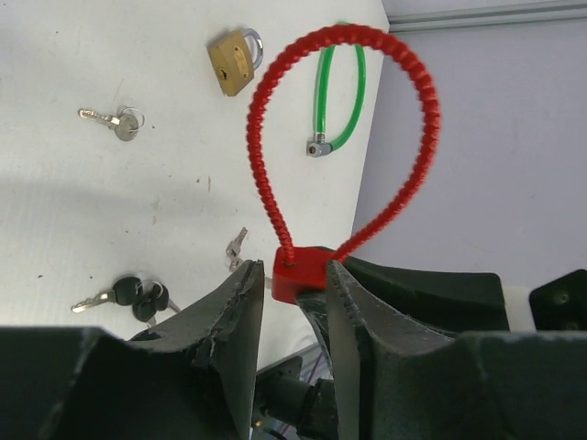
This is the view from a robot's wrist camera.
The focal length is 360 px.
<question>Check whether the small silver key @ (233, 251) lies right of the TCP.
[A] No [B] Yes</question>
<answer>A</answer>
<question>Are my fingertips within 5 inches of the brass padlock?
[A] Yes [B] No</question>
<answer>B</answer>
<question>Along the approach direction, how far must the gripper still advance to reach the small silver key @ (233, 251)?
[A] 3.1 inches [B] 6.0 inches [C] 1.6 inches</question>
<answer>B</answer>
